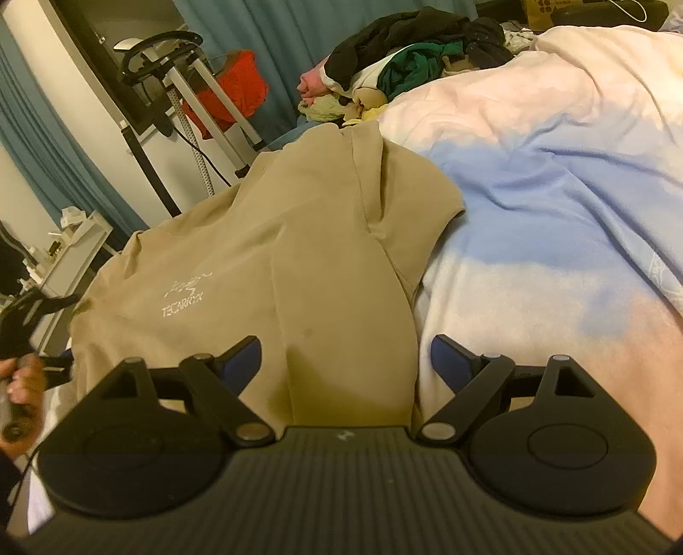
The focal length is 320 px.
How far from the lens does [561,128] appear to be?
216 millimetres

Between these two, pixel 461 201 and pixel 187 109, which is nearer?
pixel 461 201

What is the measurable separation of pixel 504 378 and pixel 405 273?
12.0 centimetres

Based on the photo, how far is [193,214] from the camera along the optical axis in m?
0.378

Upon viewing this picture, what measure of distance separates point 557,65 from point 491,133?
6.40 inches

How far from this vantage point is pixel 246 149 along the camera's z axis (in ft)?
3.236

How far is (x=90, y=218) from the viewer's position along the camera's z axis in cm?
123.0

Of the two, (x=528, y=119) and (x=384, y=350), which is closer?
(x=384, y=350)

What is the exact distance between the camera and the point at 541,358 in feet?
0.412

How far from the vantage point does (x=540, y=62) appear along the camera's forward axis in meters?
0.286

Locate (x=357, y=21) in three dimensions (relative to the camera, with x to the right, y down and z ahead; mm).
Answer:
(41, -1017, 1031)

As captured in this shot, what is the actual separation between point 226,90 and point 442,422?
1.098 meters

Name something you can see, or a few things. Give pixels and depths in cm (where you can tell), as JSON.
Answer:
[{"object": "pole", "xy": [183, 86], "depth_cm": 68.6}, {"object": "tan T-shirt", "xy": [278, 256]}]

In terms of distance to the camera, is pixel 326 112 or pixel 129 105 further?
pixel 129 105

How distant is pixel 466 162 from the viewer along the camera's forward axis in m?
0.240

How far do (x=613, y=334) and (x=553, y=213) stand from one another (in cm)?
9.3

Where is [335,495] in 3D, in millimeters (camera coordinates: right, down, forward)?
(-2, 37, 42)

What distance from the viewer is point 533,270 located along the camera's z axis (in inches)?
6.19
